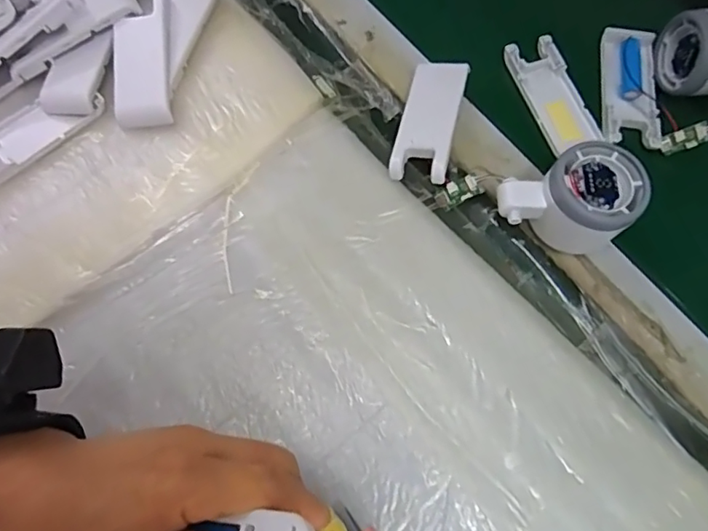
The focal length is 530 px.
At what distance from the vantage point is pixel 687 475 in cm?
30.8

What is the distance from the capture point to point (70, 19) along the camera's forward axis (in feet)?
1.180

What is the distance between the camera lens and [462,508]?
30.5 centimetres

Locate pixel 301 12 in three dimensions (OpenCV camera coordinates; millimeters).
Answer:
(-42, -205, 425)

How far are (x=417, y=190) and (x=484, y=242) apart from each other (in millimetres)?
59

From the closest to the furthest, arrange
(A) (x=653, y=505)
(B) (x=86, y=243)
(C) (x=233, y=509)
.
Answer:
(C) (x=233, y=509), (A) (x=653, y=505), (B) (x=86, y=243)

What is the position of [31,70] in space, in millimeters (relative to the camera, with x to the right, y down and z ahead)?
(-228, -138, 368)

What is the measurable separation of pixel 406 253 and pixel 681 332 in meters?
0.185

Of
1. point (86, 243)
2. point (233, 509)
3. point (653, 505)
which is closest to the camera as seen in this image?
point (233, 509)

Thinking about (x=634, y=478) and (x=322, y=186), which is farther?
(x=322, y=186)

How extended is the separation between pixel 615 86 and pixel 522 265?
0.173m

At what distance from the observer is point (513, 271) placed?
35.6 centimetres

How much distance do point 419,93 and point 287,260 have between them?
0.155 meters

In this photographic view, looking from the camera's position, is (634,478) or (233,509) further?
(634,478)

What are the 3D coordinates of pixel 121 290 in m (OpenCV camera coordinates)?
(-0.153, 0.016, 0.342)

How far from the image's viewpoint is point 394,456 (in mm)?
316

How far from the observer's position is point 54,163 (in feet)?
1.191

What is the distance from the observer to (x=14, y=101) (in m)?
0.376

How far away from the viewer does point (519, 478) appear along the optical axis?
1.015ft

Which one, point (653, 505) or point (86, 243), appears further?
point (86, 243)

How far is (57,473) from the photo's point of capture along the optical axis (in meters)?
0.221

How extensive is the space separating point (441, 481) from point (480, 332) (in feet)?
0.304

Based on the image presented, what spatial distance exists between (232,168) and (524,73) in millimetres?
235
